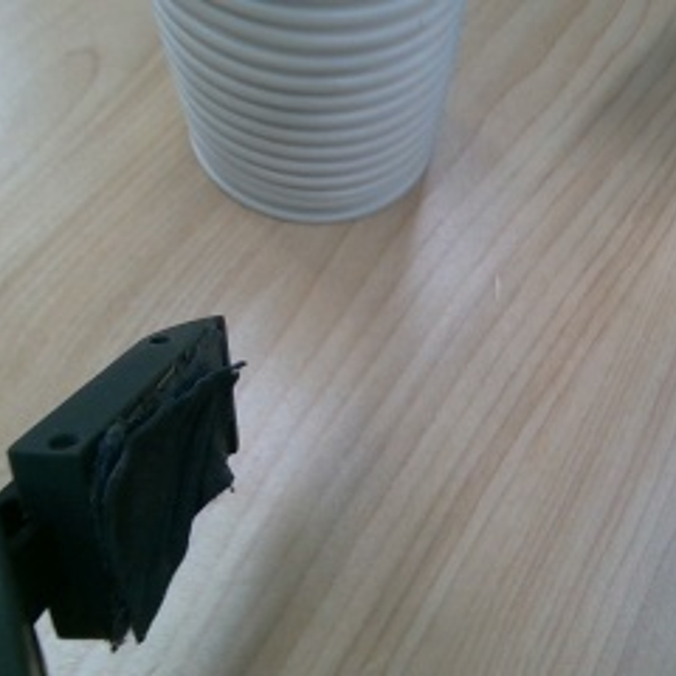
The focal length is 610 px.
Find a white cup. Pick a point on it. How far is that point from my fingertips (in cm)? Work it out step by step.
Where the fingertips would meet: pixel (489, 373), depth ≈ 11.2 cm
White cup: pixel (311, 77), depth ≈ 12.3 cm
Forward = object depth − fingertip depth = 12.3 − 11.2 = 1.1 cm
Right of the fingertips ≈ -3.5 cm
Down from the fingertips ≈ -5.9 cm
Distance = √(forward² + right² + down²) = √(1.1² + (-3.5)² + (-5.9)²) = 6.9 cm
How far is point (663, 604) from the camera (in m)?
0.140
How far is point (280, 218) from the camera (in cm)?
16.8
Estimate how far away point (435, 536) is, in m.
0.139
